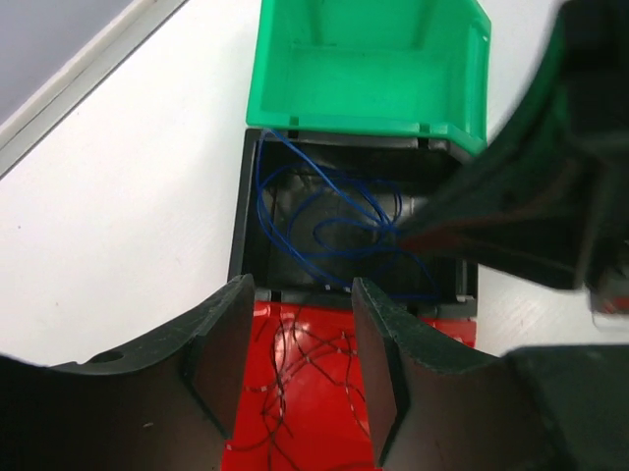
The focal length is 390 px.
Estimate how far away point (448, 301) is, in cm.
27.2
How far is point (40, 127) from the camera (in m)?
0.37
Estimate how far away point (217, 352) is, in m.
0.10
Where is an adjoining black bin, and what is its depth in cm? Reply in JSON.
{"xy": [418, 164], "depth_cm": 28.9}
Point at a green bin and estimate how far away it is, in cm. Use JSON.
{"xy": [394, 68], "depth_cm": 34.5}
